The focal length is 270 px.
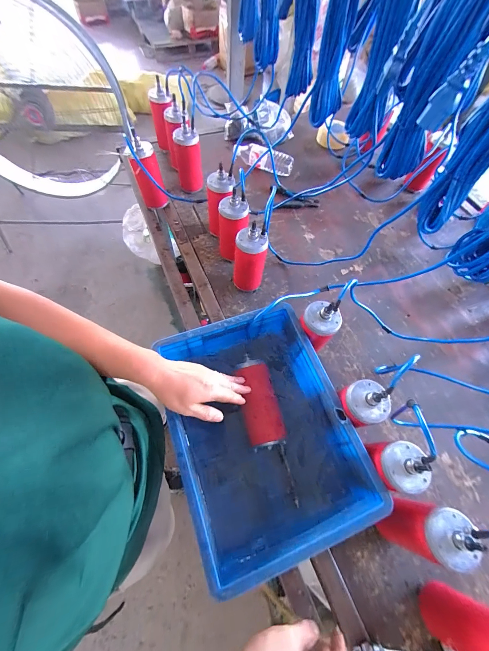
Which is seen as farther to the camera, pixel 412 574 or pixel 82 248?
pixel 82 248

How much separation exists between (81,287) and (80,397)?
5.090 feet

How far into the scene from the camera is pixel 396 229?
88.9cm

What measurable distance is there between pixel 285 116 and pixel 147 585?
186.8 centimetres

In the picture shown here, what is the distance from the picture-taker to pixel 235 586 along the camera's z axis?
362 mm

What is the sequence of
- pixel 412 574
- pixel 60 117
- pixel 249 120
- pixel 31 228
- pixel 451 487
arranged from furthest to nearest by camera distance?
pixel 31 228, pixel 60 117, pixel 249 120, pixel 451 487, pixel 412 574

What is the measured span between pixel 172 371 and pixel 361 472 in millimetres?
360

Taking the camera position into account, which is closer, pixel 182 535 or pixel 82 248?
pixel 182 535

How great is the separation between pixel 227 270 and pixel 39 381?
1.885ft

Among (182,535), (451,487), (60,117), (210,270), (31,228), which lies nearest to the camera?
(451,487)

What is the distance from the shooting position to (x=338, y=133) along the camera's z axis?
1.03 meters

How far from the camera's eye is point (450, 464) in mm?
573

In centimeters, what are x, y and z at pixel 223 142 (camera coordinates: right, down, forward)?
(-8.5, -73.5, 107.0)

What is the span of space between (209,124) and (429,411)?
1.18m

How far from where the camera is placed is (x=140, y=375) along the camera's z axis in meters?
0.39

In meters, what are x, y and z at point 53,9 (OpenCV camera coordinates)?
(-0.712, -1.179, 0.997)

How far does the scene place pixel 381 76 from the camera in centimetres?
41.6

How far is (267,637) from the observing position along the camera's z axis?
1.094ft

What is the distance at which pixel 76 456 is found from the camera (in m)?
0.27

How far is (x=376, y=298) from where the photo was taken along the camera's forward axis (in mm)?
743

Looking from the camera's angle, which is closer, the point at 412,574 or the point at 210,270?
the point at 412,574

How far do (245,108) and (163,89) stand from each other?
33.8 centimetres

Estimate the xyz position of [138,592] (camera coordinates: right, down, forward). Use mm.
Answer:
(-400, 1012, 1010)
